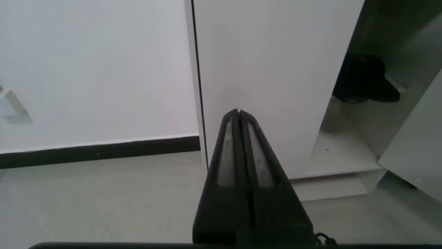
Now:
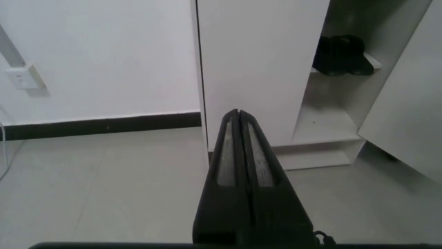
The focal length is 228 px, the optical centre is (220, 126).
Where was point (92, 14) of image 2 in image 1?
[75, 34]
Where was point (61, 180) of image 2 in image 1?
[44, 217]
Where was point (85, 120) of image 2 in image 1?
[73, 147]
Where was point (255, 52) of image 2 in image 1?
[264, 82]
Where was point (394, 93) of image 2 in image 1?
[425, 122]
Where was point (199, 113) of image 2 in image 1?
[197, 137]
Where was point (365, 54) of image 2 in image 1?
[387, 76]
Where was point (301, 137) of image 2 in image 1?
[314, 168]
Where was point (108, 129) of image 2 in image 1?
[98, 156]
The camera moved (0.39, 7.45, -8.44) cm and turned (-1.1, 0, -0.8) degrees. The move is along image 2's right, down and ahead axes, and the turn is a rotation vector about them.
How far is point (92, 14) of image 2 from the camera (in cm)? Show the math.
In image 1: (75, 34)
Lens distortion: small
Without the rotation = (75, 34) rotated by (1.1, 0, 0.8) degrees = (75, 27)
Shift in x = 75 - 92 = -17 px
Pixels from centre = 75 - 220 = -145 px
Depth = (focal length · move right - pixels from centre · move ahead) / shift = (228 · 0.39 - (-145) · (-8.44)) / (-17) = (88.92 - 1223.8) / (-17) = -1134.88 / (-17) = 66.8 cm
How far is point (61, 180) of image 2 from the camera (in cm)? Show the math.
In image 1: (44, 217)
Lens distortion: small
Without the rotation = (44, 217) rotated by (1.1, 0, 0.8) degrees = (44, 210)
Shift in y = 210 - 180 = 30 px
Pixels from centre = 210 - 126 = 84 px
Depth = (focal length · move down - pixels from centre · move ahead) / shift = (228 · 7.45 - 84 · (-8.44)) / 30 = (1698.6 - (-708.96)) / 30 = 2407.56 / 30 = 80.3 cm
